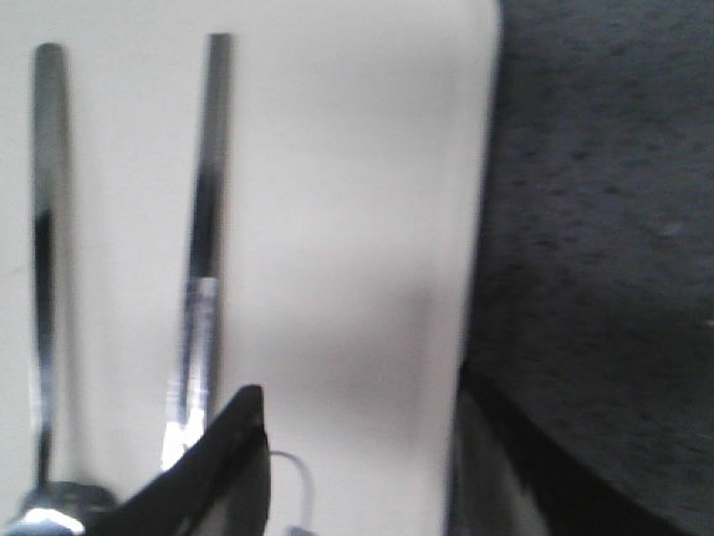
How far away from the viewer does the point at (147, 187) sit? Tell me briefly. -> Measured from the camera, the point at (147, 187) is 19.1 centimetres away.
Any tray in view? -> Yes
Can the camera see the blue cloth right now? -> No
